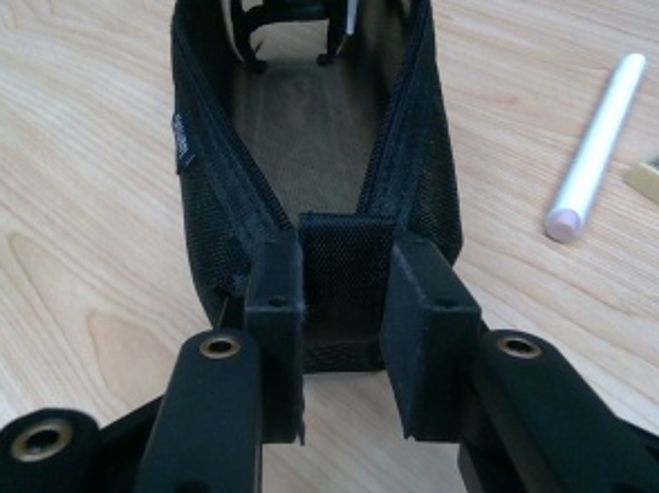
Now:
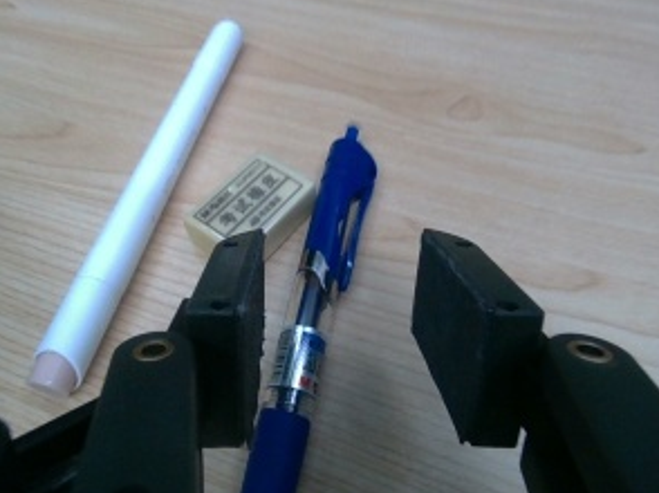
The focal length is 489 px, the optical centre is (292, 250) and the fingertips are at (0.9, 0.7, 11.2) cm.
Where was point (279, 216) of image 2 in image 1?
out of view
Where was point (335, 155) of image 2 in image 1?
out of view
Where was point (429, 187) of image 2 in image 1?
out of view
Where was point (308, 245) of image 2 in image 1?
out of view
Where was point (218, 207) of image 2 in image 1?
out of view
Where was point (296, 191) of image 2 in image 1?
out of view
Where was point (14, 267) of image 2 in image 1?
[502, 168]
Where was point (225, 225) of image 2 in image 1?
out of view
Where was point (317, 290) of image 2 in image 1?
out of view
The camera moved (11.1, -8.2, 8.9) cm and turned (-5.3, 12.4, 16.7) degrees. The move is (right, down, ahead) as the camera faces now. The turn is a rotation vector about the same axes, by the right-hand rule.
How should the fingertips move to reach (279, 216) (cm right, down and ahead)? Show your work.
Match in image 1: out of view, so can't triangulate
Estimated depth ≈ 13.4 cm
Right of the camera = (x − centre x) × depth ÷ focal length = (279 − 292) × 13.4 ÷ 489 = -0.4 cm
Down from the camera = (y − centre y) × depth ÷ focal length = (216 − 250) × 13.4 ÷ 489 = -0.9 cm
Offset = (right, down, depth) − fingertips = (-0.4, -0.9, 13.4) − (0.9, 0.7, 11.2) = (-1.3, -1.6, 2.2) cm
Would the fingertips close on that exact spot? no
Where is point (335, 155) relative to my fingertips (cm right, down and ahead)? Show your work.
Match in image 1: out of view, so can't triangulate
Estimated depth ≈ 15.0 cm
Right of the camera = (x − centre x) × depth ÷ focal length = (335 − 292) × 15.0 ÷ 489 = 1.3 cm
Down from the camera = (y − centre y) × depth ÷ focal length = (155 − 250) × 15.0 ÷ 489 = -2.9 cm
Offset = (right, down, depth) − fingertips = (1.3, -2.9, 15.0) − (0.9, 0.7, 11.2) = (0.4, -3.6, 3.8) cm
Would the fingertips close on that exact spot? no
